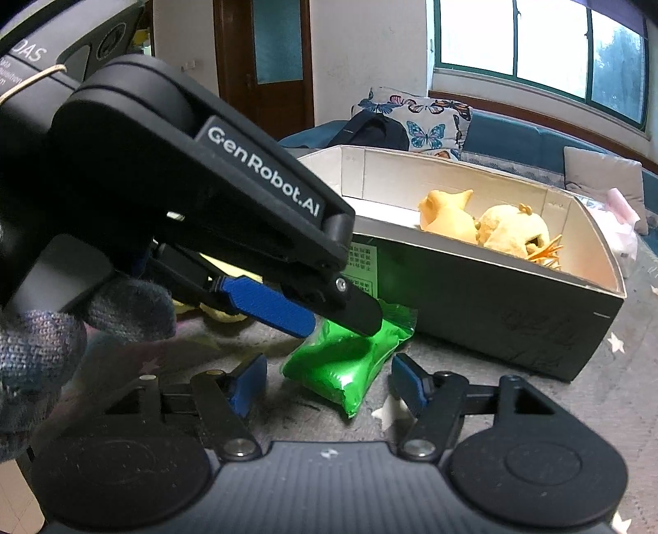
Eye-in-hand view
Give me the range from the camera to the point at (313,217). 9 cm
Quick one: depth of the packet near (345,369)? 14 cm
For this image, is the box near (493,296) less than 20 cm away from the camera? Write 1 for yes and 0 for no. 1
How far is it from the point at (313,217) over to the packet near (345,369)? 8 cm
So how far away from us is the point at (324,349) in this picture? 16 cm
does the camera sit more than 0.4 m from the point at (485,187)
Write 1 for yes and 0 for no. 0
